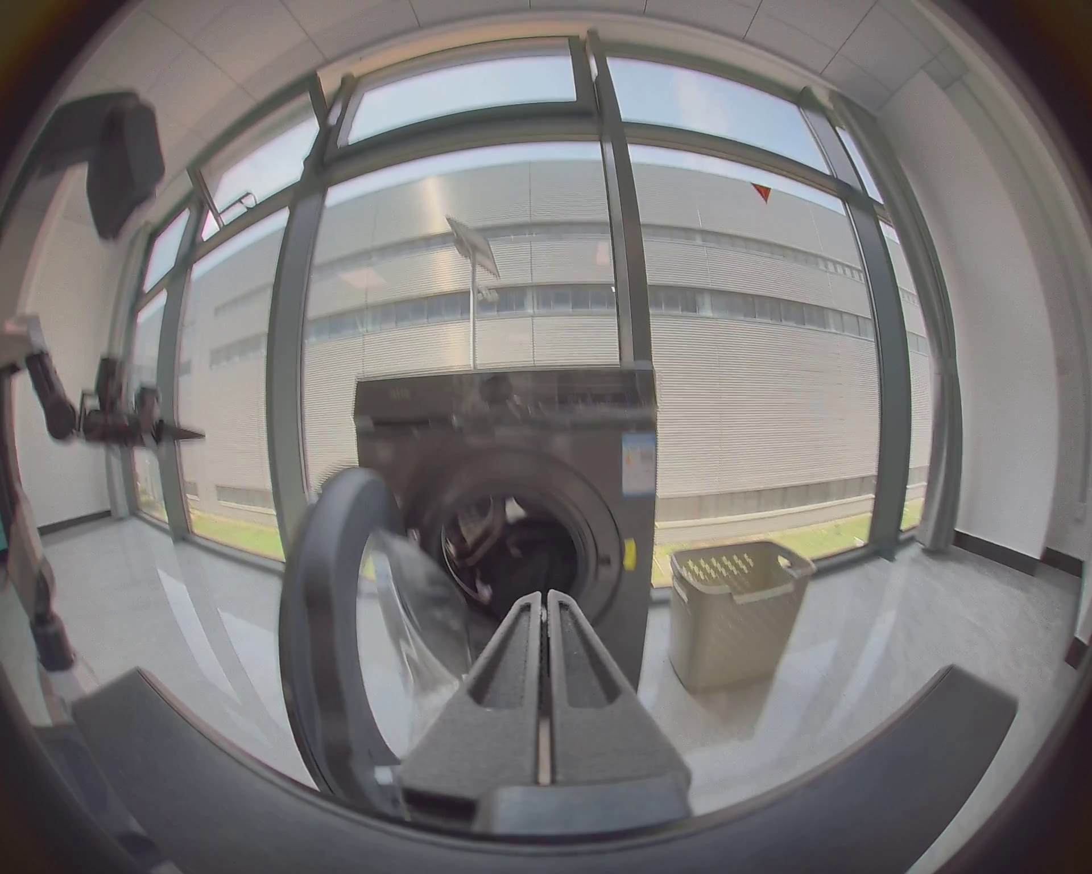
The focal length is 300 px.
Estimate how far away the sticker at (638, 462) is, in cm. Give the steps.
Actual size ≈ 11.6 cm
Edges: (638, 433), (638, 495)
Size in the image = 495 - 433 = 62 px
Distance = focal length * actual size / size in the image = 300 * 11.6 / 62 = 56.1 cm
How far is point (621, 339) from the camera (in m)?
1.02
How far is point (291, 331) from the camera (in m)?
1.04
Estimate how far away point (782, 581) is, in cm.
68.2
